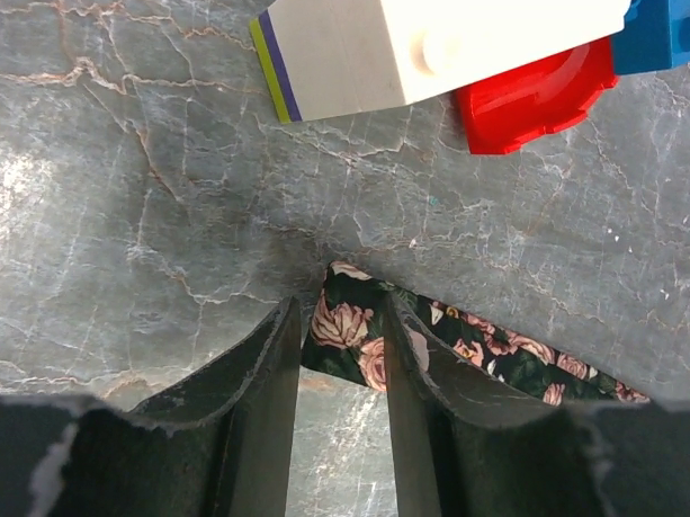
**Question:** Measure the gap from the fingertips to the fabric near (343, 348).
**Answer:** That's about 24 mm.

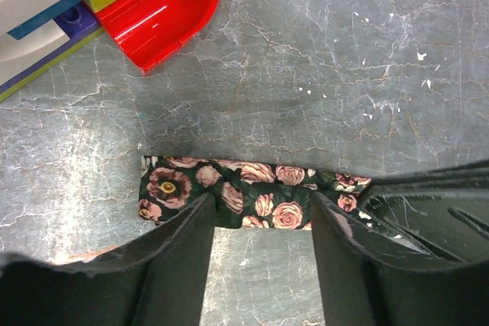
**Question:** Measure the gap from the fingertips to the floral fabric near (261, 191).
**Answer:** That's about 46 mm.

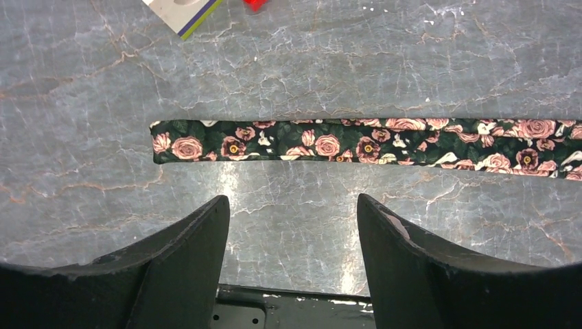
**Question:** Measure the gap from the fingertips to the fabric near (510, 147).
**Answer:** That's about 263 mm.

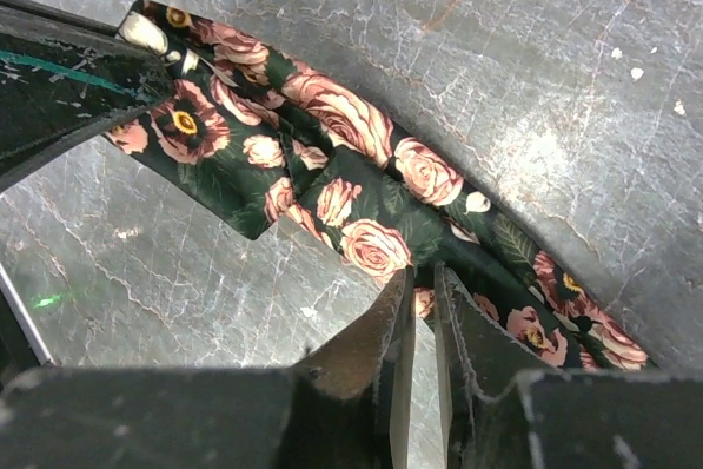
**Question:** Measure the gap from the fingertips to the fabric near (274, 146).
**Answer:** That's about 57 mm.

